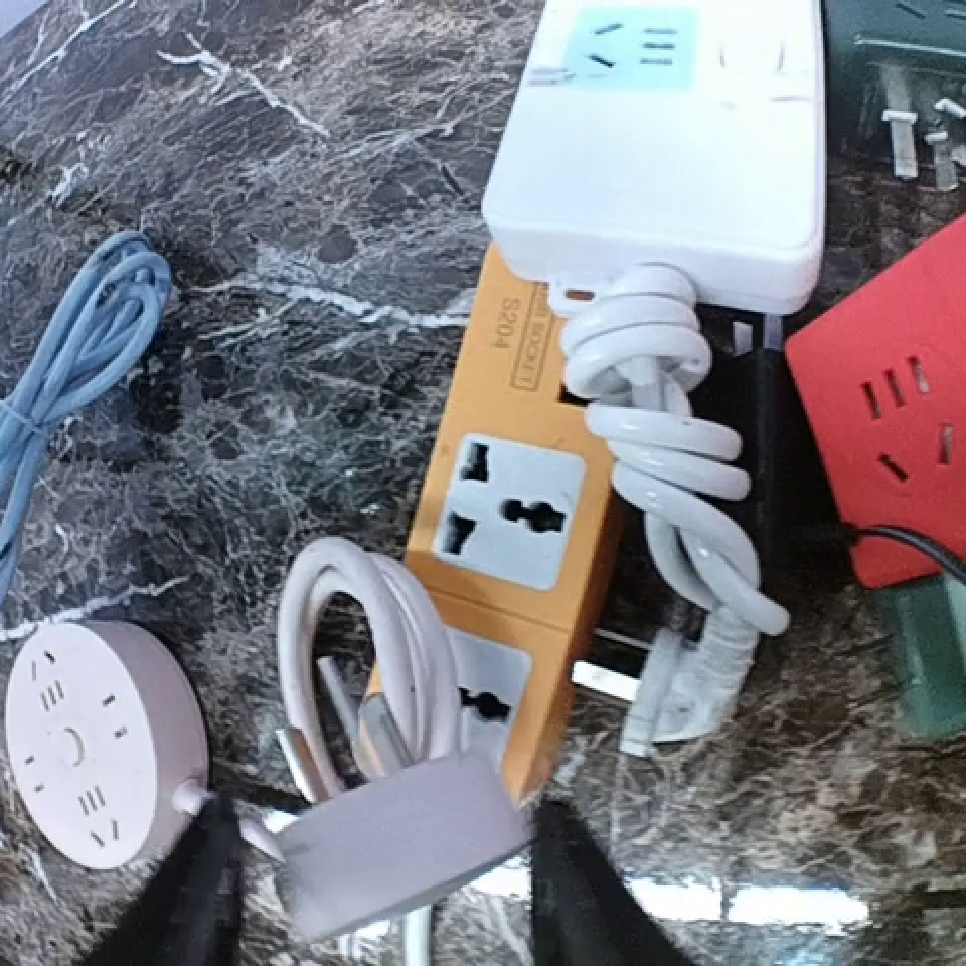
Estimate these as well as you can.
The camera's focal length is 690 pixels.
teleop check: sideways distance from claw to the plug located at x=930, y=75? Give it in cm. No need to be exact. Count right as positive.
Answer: 13
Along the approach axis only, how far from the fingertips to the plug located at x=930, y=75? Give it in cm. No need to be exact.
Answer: 9
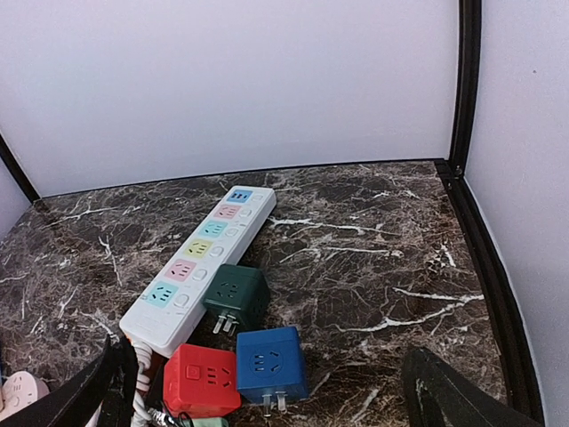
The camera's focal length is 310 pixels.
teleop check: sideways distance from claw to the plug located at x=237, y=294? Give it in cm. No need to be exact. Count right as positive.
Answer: -4
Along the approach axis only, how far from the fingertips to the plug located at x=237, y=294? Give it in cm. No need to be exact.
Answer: 19
